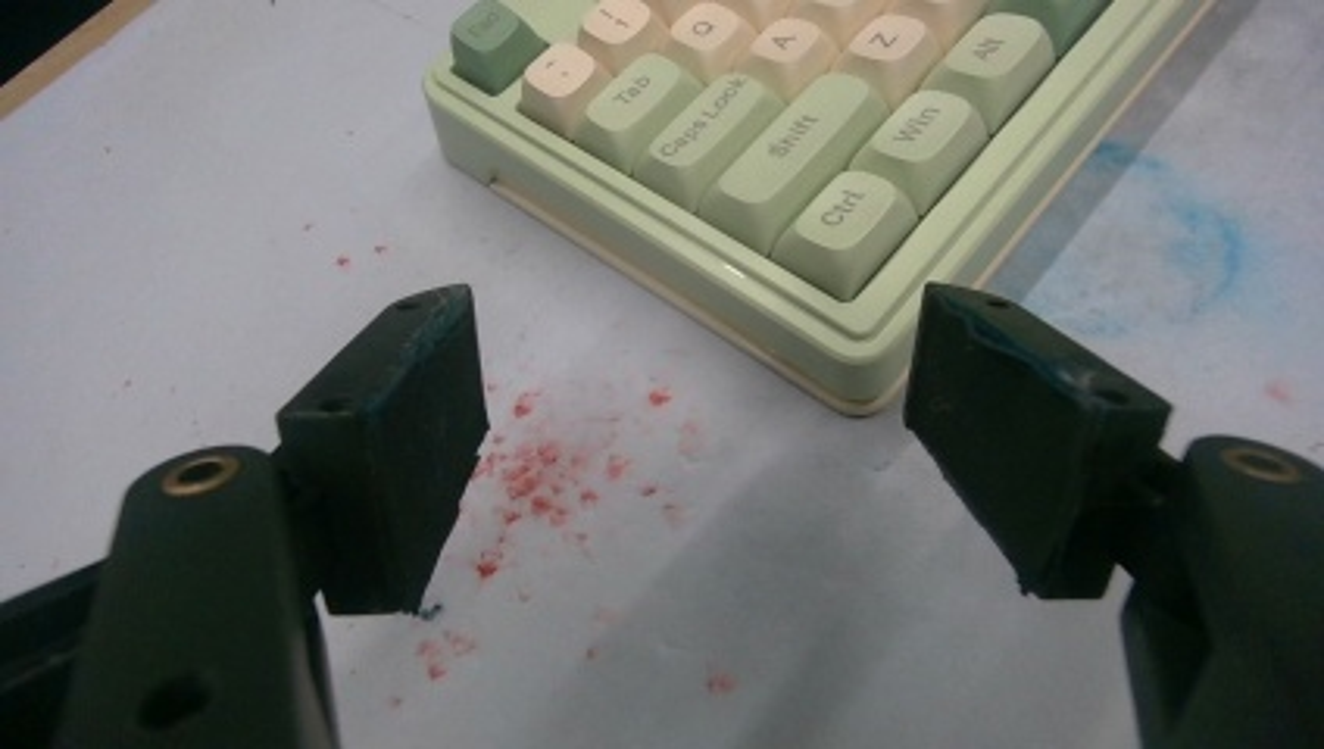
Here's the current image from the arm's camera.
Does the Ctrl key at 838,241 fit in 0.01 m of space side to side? no
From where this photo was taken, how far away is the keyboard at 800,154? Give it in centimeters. 13.0 cm
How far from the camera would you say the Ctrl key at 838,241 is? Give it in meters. 0.119 m
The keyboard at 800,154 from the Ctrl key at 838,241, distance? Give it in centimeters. 2.2 cm
